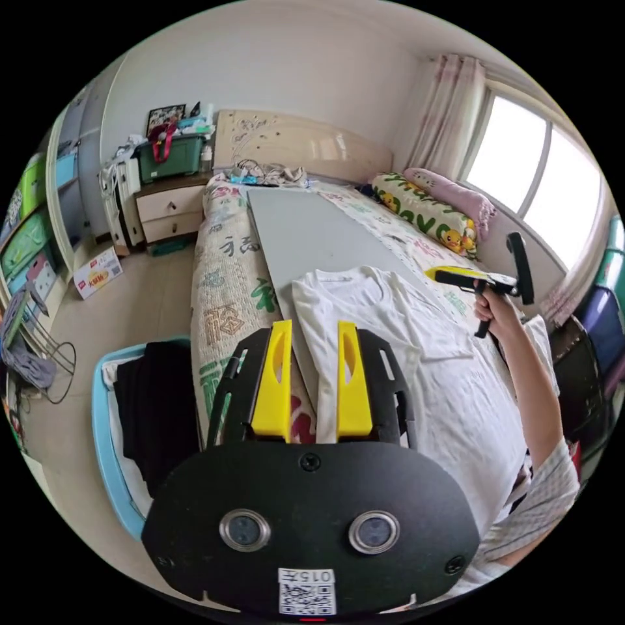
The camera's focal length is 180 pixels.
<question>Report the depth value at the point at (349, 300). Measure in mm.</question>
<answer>Estimated at 512 mm.</answer>
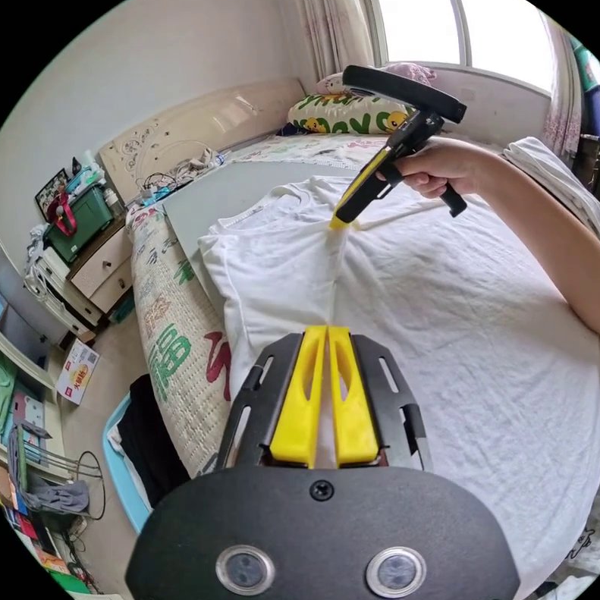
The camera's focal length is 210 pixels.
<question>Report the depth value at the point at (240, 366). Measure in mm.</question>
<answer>Estimated at 268 mm.</answer>
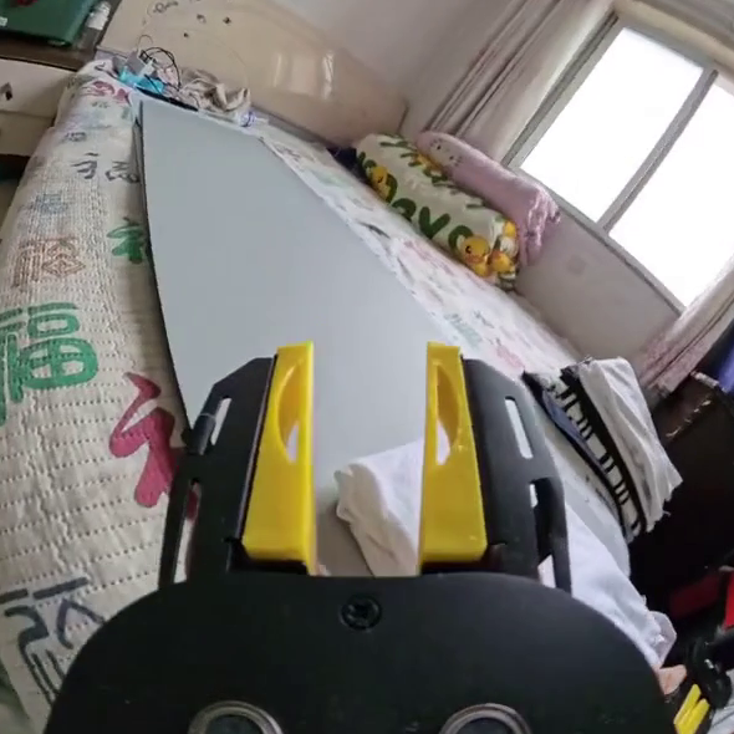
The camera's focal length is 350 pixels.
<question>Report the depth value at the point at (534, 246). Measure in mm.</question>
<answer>Estimated at 2140 mm.</answer>
